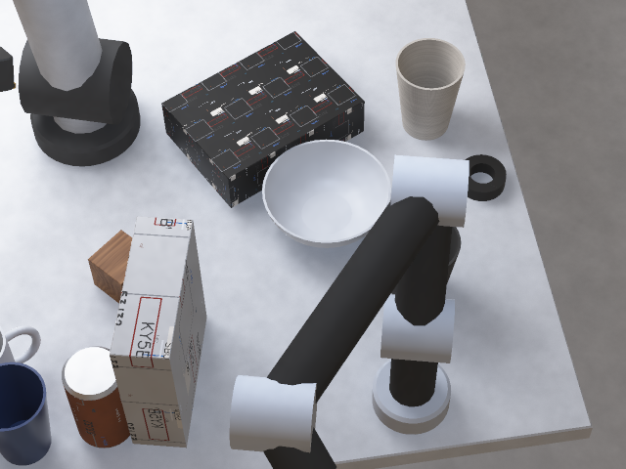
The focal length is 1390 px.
The roll of tape @ (490,169) sits 1.8 meters from the camera.
